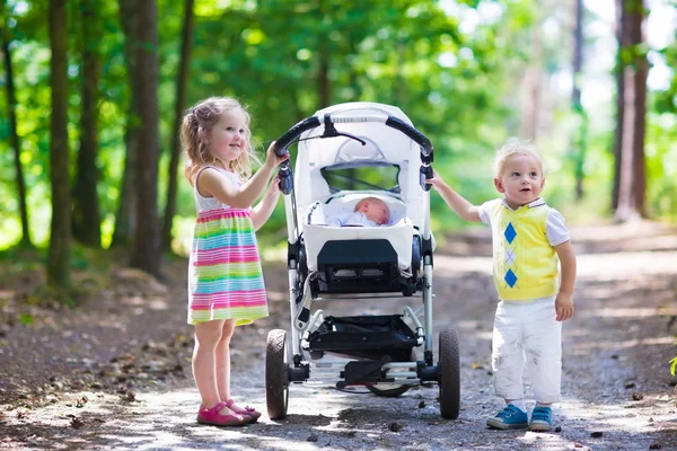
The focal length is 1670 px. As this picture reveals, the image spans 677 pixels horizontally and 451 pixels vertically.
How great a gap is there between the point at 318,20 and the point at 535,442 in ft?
75.2

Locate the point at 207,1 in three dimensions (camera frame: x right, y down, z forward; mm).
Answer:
(-2887, -4919, 36674)

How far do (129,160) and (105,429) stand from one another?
58.1 ft

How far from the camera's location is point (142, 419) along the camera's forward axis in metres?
9.90

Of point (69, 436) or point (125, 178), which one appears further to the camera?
point (125, 178)

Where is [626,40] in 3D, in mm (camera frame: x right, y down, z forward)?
(8122, -5229, 47048)

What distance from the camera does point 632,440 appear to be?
8820mm

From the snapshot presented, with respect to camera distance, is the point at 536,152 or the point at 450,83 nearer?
the point at 536,152

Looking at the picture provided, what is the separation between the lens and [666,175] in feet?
169

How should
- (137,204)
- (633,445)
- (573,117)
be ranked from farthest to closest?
1. (573,117)
2. (137,204)
3. (633,445)

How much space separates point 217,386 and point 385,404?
65.2 inches

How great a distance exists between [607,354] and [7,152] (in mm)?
33060

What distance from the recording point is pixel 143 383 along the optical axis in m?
12.5

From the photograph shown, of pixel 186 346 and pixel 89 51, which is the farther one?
pixel 89 51

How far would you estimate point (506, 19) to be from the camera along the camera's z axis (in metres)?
59.1

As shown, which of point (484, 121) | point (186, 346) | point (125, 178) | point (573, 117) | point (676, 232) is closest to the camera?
point (186, 346)

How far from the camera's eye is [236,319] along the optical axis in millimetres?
9706

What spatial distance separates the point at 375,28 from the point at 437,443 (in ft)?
77.1

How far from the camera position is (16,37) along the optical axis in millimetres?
22057

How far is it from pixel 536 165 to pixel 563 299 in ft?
2.91

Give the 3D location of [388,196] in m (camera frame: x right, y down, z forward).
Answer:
(0.34, -0.20, 11.42)

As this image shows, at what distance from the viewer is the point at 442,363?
379 inches

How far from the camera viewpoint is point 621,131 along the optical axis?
53.9 meters
